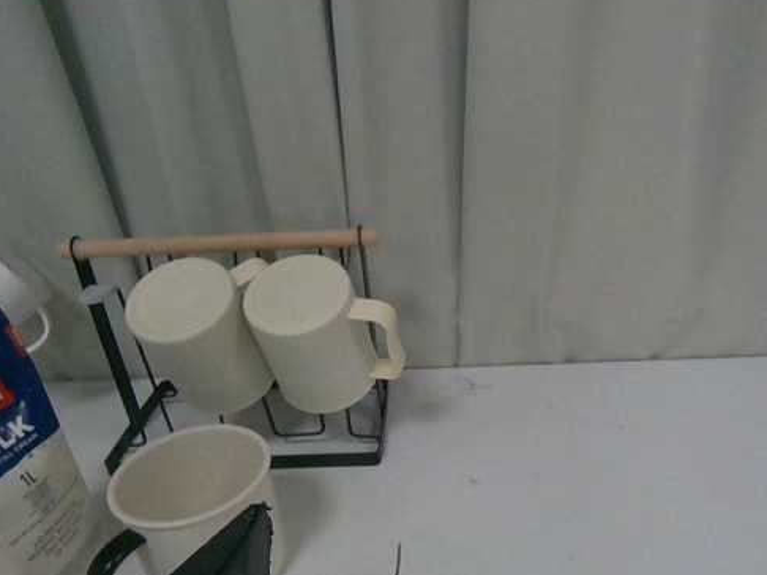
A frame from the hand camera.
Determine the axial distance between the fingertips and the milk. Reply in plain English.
The milk lies ahead of the gripper tips, along the gripper axis, by 18.7 centimetres.
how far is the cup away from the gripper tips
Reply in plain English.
Distance from the claw tips to the cup is estimated at 38.5 centimetres.
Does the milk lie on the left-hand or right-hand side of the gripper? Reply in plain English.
The lateral correction needed for the milk is to the left.
